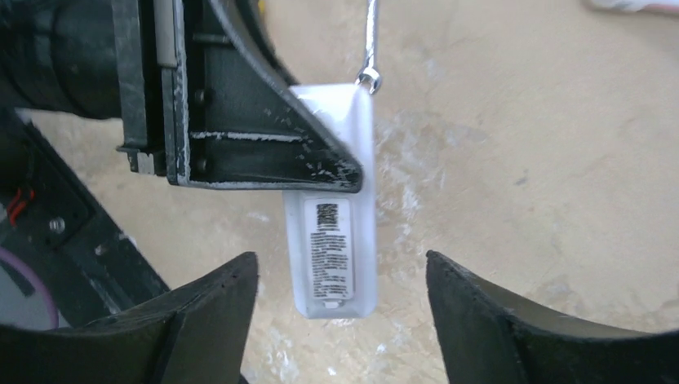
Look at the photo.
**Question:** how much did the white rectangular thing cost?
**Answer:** i can't tell its price from the photo.

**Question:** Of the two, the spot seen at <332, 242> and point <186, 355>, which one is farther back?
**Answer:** The spot seen at <332, 242>

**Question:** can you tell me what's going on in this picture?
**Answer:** a black robot gripper reaches in from the upper left at a white rectangular object with a printed label, above a scuffed beige surface, while two dark fingers show at the bottom edge.

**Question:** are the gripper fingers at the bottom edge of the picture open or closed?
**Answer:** they're open, with a clear gap between them.

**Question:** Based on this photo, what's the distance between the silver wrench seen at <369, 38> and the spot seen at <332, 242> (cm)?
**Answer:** ~24.8 cm

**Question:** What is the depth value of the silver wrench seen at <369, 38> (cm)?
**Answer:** ~35.3 cm

